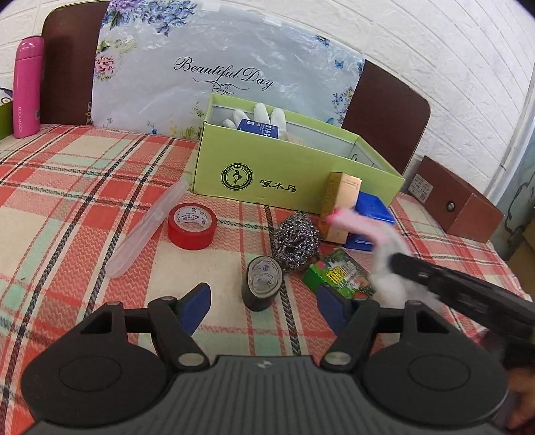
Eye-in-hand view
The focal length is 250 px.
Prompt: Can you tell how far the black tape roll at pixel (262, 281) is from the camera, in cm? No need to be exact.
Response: 19 centimeters

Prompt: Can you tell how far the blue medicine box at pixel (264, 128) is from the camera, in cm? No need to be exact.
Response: 33 centimeters

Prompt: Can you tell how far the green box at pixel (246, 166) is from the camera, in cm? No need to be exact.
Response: 27 centimeters

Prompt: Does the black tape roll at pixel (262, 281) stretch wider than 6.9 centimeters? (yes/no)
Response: No

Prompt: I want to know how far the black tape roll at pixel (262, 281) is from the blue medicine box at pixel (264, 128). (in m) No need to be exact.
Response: 0.23 meters

